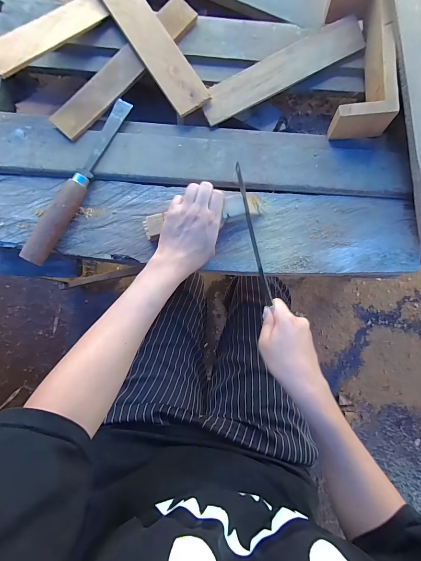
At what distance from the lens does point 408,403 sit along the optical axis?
3.645 ft

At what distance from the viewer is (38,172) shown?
1.377 ft

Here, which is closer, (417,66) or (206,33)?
(417,66)

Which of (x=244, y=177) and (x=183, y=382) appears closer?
(x=244, y=177)

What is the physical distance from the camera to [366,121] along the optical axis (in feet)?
1.328

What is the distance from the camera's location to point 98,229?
1.406 ft

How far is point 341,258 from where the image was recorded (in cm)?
44.0

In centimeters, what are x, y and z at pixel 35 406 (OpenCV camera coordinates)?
(-15.6, 11.2, 25.9)

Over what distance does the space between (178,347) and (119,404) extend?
12.6cm

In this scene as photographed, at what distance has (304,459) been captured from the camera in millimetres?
428

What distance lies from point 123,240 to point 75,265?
0.129 metres

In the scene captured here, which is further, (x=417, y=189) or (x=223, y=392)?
(x=223, y=392)

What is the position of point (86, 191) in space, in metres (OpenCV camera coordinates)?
(-0.179, -0.129, 0.418)

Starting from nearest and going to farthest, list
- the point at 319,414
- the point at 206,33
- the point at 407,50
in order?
the point at 319,414 < the point at 407,50 < the point at 206,33

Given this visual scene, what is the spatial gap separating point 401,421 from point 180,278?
47.03 inches

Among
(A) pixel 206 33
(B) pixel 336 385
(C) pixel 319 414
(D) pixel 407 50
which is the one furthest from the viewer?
(B) pixel 336 385

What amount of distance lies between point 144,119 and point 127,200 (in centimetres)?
13.5

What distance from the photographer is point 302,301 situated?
1.104m

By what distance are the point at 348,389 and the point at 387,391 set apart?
0.508 feet

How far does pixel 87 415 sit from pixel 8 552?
0.109 metres

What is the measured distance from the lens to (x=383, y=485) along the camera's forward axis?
0.319 m

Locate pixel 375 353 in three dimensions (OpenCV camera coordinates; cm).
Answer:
(63.5, 28.1, 111.6)

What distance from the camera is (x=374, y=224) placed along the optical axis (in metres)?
0.447
